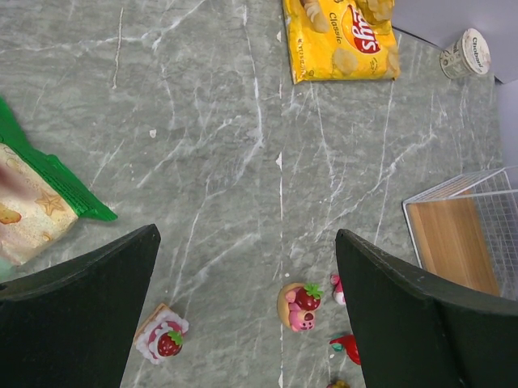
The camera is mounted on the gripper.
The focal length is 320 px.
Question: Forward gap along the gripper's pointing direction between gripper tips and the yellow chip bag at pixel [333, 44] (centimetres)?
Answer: Something like 41.9 centimetres.

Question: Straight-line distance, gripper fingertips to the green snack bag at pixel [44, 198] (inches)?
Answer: roughly 7.8 inches

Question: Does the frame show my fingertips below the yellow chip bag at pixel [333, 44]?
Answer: Yes.

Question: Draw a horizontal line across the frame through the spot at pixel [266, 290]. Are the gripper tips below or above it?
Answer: The gripper tips appear above the spot at pixel [266, 290] in the frame.

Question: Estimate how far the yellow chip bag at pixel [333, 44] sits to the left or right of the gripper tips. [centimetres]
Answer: Estimate: 11.9 centimetres to the right.

